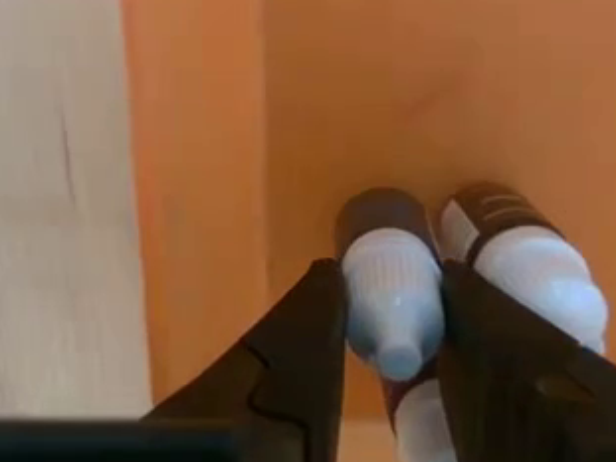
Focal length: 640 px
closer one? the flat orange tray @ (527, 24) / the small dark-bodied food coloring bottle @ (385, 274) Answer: The closer one is the small dark-bodied food coloring bottle.
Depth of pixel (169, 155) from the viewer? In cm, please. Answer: Its depth is about 12.2 cm.
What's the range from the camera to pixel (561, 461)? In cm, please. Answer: It's roughly 6.1 cm from the lens.
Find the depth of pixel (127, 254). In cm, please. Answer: Looks like 12.9 cm.
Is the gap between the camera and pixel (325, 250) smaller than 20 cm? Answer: yes
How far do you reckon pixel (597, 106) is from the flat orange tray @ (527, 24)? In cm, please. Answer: Straight line: 2.1 cm.
